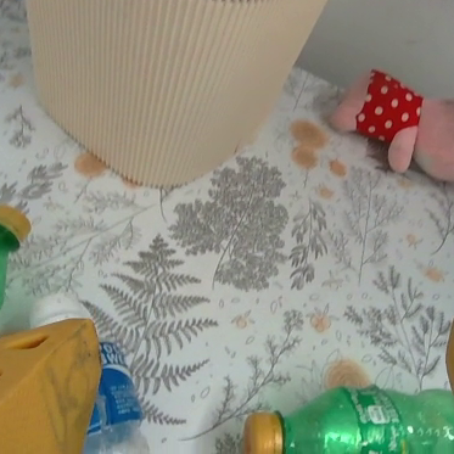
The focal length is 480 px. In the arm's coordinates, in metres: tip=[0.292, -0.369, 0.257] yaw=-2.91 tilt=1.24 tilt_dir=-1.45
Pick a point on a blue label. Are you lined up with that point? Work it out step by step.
Blue label: at (116, 386)
Going straight down, the gripper lands: below the image
Gap right in the image: about -0.029 m
Gap up in the image: about 0.054 m
Image right, in the arm's axes = (cos(yaw), sin(yaw)) = (cos(-2.91), sin(-2.91)) = (-0.973, -0.230)
Image up, in the arm's axes = (-sin(yaw), cos(yaw)) = (0.230, -0.973)
Move = gap right * image right + gap up * image up = -0.029 * (-0.973, -0.230) + 0.054 * (0.230, -0.973) = (0.041, -0.046) m
Target = tip + move = (0.292, -0.369) + (0.041, -0.046) = (0.333, -0.415) m
Length of the move = sqrt(0.041^2 + (-0.046)^2) = 0.062 m
Lined up (within 0.02 m)? 0.062 >= 0.02, so no
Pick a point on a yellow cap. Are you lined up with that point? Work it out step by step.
Yellow cap: at (5, 216)
Going straight down, the gripper lands: below the image
Gap right in the image: about -0.125 m
Gap up in the image: about 0.159 m
Image right, in the arm's axes = (cos(yaw), sin(yaw)) = (cos(-2.91), sin(-2.91)) = (-0.973, -0.230)
Image up, in the arm's axes = (-sin(yaw), cos(yaw)) = (0.230, -0.973)
Move = gap right * image right + gap up * image up = -0.125 * (-0.973, -0.230) + 0.159 * (0.230, -0.973) = (0.158, -0.126) m
Target = tip + move = (0.292, -0.369) + (0.158, -0.126) = (0.450, -0.495) m
Length of the move = sqrt(0.158^2 + (-0.126)^2) = 0.202 m
Lined up (within 0.02 m)? 0.202 >= 0.02, so no
